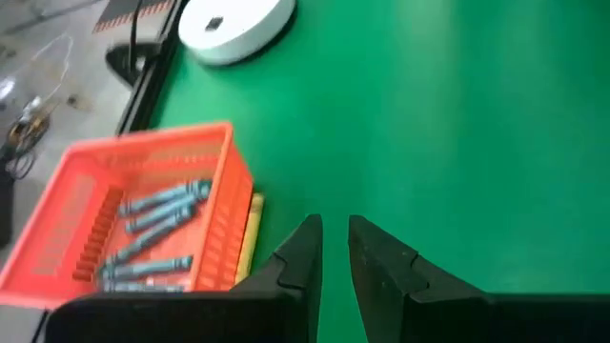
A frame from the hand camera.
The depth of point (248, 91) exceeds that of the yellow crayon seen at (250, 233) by 7.7cm.
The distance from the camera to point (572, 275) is 14.4cm.
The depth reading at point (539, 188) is 16.5cm.
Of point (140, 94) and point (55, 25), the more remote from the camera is point (55, 25).
